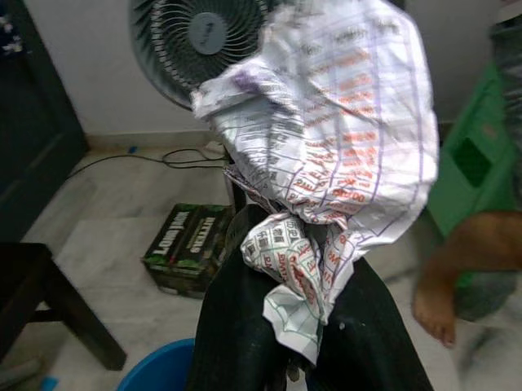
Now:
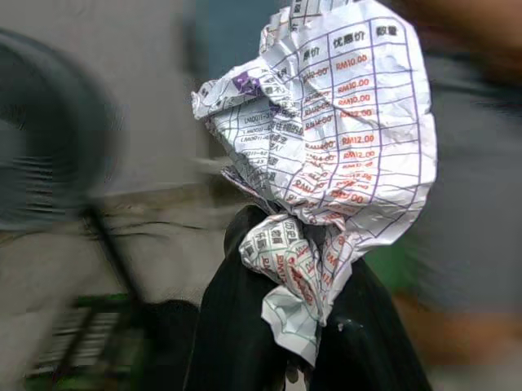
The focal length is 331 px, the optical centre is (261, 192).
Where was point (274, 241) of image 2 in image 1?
moved
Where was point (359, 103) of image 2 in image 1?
moved
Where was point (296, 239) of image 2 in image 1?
moved
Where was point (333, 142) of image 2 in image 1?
moved
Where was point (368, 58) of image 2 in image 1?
moved
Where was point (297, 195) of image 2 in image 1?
moved
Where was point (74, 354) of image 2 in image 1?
[182, 244]
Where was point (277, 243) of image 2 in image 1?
moved
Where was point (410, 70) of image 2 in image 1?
on the gripper
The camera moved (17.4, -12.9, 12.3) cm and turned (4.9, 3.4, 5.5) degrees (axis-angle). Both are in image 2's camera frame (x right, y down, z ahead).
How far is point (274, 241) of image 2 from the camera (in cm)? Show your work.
In image 1: it moved, so can't triangulate
Depth ~ 6.3 cm
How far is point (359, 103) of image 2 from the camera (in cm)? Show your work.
In image 1: it moved, so can't triangulate
Depth ~ 6.7 cm
